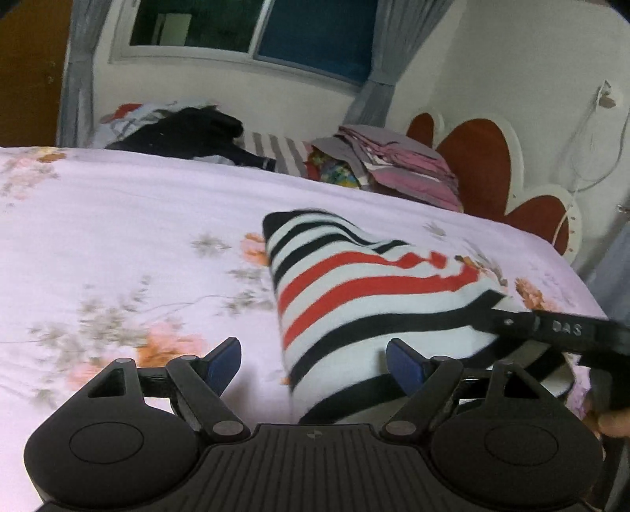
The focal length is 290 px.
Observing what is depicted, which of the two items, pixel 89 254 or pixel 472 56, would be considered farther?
pixel 472 56

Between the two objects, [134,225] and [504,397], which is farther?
[134,225]

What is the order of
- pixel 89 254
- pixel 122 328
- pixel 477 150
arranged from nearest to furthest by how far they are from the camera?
pixel 122 328 < pixel 89 254 < pixel 477 150

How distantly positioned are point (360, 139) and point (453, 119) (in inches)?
30.50

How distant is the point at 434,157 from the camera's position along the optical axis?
112.7cm

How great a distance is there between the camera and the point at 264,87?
58.34 inches

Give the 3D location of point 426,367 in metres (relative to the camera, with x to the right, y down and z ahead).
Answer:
(0.042, 0.035, 0.104)

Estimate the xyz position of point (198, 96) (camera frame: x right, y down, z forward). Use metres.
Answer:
(-0.686, -1.041, 1.398)

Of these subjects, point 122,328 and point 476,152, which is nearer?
point 122,328

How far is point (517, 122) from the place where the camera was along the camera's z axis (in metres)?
1.049

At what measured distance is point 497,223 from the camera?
697 millimetres

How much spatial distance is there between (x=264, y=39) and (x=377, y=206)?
5.094 ft

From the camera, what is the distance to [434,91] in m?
1.623

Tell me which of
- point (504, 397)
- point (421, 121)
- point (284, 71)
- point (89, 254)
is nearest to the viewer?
point (504, 397)

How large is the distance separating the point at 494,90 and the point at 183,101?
1645 millimetres

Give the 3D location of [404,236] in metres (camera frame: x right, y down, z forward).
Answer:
(0.149, -0.064, 0.482)

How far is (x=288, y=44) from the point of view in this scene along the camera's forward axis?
1.380 metres

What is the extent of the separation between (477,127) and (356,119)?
768mm

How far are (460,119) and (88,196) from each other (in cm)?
170.2

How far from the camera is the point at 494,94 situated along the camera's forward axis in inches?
45.79

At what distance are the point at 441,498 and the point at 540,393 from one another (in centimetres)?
5.2

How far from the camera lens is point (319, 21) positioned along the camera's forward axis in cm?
129.9

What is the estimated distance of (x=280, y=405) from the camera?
20.7 cm
